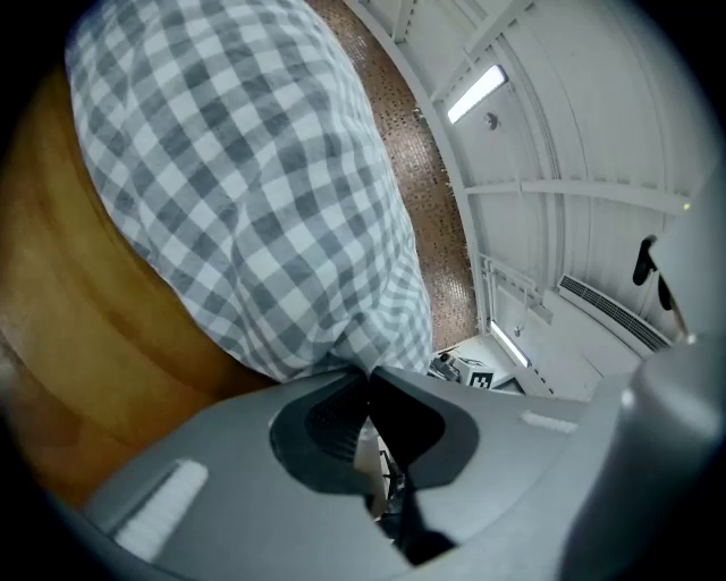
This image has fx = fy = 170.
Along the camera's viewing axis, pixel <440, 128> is 186cm out.
